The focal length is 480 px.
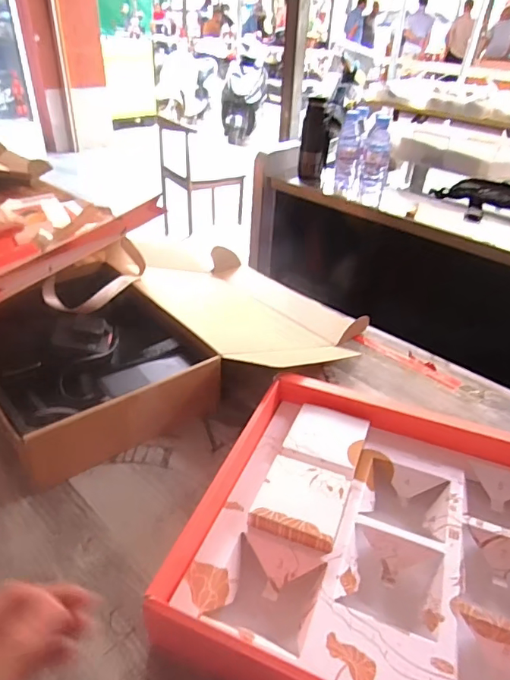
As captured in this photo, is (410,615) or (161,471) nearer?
(410,615)

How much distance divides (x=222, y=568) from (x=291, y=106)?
2.508 metres

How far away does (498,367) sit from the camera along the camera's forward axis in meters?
1.428

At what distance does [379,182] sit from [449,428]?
2.778ft

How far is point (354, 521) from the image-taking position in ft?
1.591

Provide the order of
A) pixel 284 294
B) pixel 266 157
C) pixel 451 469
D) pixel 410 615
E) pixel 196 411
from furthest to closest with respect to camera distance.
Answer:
pixel 266 157 → pixel 284 294 → pixel 196 411 → pixel 451 469 → pixel 410 615

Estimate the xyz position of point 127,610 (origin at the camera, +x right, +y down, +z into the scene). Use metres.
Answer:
(-0.119, 0.252, 0.448)

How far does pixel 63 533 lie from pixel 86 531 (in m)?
0.024

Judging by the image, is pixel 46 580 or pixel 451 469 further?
pixel 451 469

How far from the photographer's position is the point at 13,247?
1097 mm

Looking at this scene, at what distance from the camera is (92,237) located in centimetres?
76.9

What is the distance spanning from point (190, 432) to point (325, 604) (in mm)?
286

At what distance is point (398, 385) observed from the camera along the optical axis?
0.747 m

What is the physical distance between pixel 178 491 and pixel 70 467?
0.127 m

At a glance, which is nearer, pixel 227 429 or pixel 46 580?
pixel 46 580

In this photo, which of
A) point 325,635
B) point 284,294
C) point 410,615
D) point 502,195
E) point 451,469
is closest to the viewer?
point 325,635

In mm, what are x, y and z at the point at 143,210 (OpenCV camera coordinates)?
(-200, -233, 866)

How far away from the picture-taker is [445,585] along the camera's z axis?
1.421 ft

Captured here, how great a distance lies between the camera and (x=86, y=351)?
0.677m

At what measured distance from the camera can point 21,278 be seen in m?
0.675

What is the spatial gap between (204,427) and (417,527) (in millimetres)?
287

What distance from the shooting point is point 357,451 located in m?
0.557

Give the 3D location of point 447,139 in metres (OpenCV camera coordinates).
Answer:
(0.554, -0.578, 1.385)
